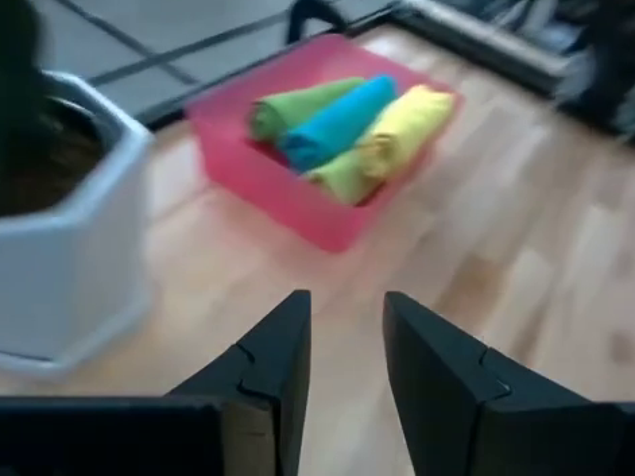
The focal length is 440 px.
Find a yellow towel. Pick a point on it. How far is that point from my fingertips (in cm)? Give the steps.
Where the fingertips would meet: pixel (355, 312), depth ≈ 11.0 cm
Yellow towel: pixel (414, 113), depth ≈ 40.1 cm
Forward = object depth - fingertip depth = 40.1 - 11.0 = 29.1 cm
Right of the fingertips ≈ 8.1 cm
Down from the fingertips ≈ -13.2 cm
Total distance = sqrt(forward^2 + right^2 + down^2) = sqrt(29.1^2 + 8.1^2 + (-13.2)^2) = 33.0 cm
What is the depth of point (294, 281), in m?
0.356
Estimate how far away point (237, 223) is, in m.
0.384
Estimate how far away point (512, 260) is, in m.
0.414
